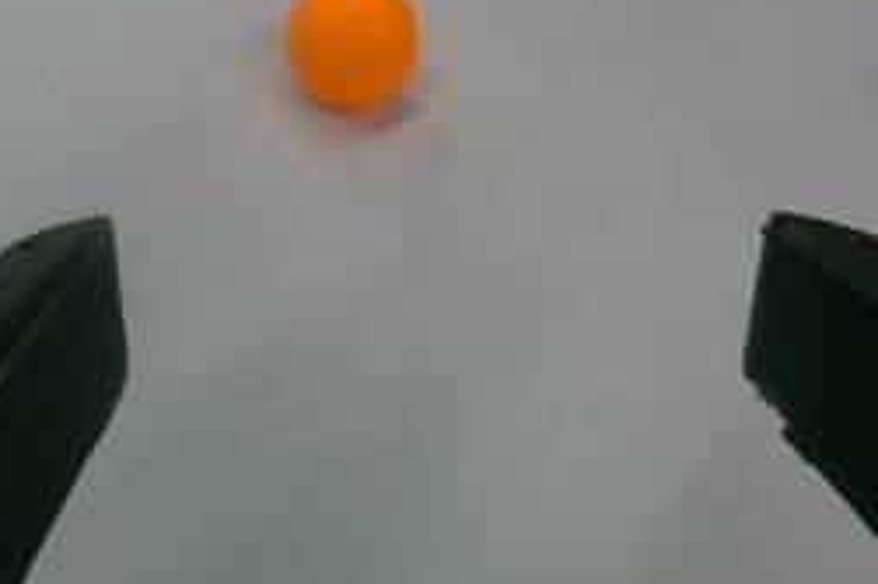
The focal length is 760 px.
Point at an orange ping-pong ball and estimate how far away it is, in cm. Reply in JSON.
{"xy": [351, 22], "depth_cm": 21.3}
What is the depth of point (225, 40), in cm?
24.8
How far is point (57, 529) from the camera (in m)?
0.153
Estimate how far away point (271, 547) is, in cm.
15.7
